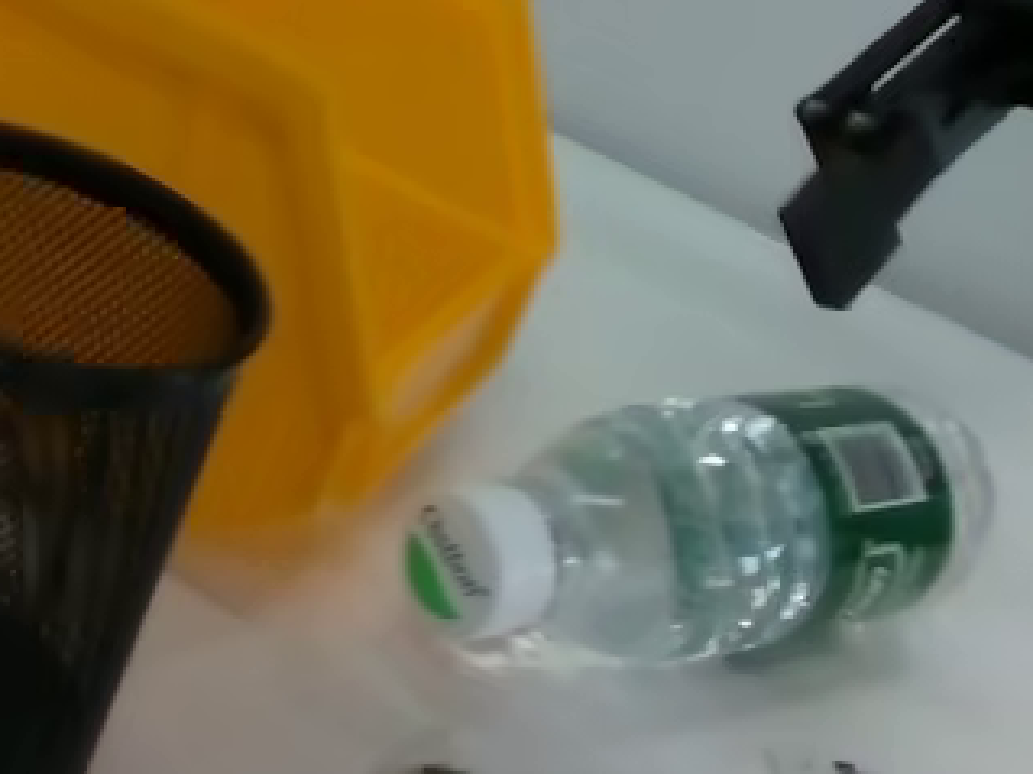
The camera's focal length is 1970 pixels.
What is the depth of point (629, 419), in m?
0.46
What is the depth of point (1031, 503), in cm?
63.6
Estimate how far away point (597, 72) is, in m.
0.83
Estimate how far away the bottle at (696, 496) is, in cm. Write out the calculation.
True size: about 5.8 cm
Edge pixels: (688, 404), (710, 655)
Size in the image = sqrt((710 - 688)^2 + (655 - 404)^2) = 252 px
Distance = focal length * true size / size in the image = 1970 * 5.8 / 252 = 45.3 cm
